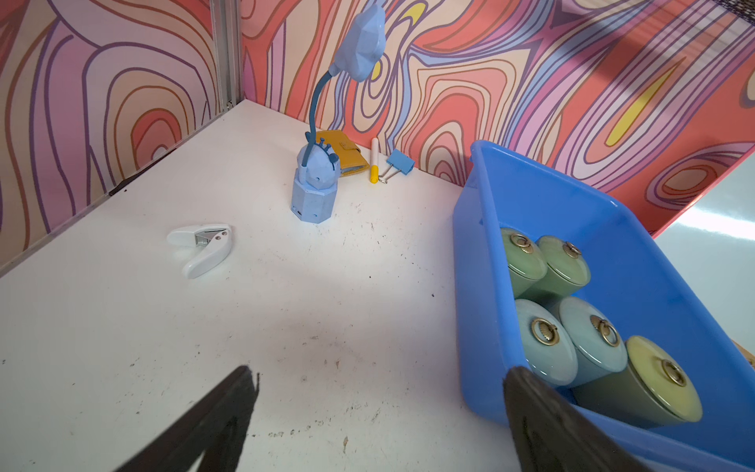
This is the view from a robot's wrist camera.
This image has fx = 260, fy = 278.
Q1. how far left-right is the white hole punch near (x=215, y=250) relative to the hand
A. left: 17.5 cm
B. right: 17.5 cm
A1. A

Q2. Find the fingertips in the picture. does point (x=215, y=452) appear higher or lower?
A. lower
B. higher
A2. A

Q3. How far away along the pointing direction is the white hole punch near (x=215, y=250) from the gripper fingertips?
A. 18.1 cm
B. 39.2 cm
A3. A

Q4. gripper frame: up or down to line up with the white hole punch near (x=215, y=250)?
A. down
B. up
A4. A

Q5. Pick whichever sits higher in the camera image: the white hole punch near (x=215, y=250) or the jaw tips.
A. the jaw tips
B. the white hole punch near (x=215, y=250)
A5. B

